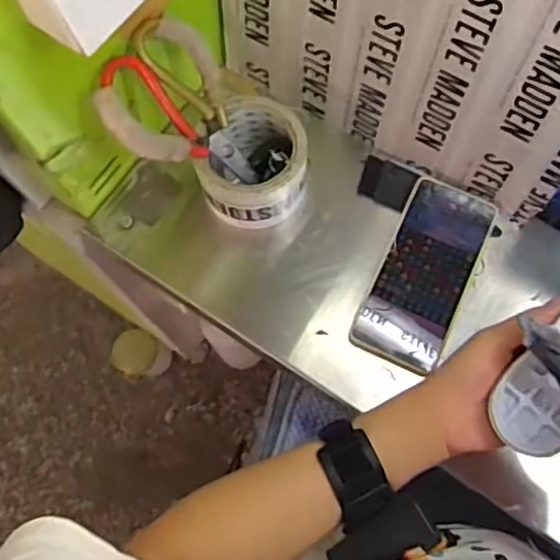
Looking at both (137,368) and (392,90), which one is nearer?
(392,90)

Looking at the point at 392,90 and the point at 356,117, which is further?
the point at 356,117

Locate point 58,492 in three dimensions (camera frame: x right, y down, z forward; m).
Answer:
(-0.392, 0.374, 1.268)

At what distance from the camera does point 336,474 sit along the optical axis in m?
0.45

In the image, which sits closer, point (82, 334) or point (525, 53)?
point (525, 53)

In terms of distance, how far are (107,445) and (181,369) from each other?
18.7cm

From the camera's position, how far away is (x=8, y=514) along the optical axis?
4.157 ft

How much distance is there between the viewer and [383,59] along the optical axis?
53.8 cm

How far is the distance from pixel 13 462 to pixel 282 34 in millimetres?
1014

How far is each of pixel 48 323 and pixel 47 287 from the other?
0.07 metres

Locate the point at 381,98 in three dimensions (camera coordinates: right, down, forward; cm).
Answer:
(9.0, -16.0, 58.1)

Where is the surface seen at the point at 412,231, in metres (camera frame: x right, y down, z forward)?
(0.120, -0.044, 0.601)

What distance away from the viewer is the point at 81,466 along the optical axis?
128.9cm

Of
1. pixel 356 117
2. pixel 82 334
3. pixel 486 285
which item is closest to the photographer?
pixel 356 117

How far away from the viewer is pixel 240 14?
595 mm

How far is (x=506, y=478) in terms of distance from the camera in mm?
554

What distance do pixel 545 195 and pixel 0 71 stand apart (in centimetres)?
42.8

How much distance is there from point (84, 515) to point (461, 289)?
935 millimetres

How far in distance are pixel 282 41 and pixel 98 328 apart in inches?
35.72

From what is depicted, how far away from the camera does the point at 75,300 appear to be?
138.3cm

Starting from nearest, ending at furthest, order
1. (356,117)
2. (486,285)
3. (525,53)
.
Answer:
(525,53) → (356,117) → (486,285)

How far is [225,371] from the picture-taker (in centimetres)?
132.0

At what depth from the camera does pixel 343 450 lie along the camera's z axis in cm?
45.4
